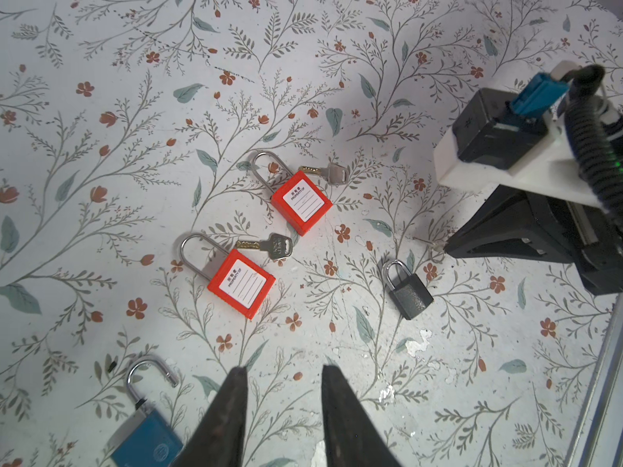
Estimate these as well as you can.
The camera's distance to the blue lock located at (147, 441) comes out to 0.182 m.
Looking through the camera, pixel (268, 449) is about 0.211 m away.
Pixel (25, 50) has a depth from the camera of 0.234 m.
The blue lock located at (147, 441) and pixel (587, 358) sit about 0.412 m from each other.
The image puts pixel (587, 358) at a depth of 0.296 m.
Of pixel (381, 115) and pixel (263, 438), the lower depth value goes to pixel (263, 438).
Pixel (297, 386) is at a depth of 0.226 m.
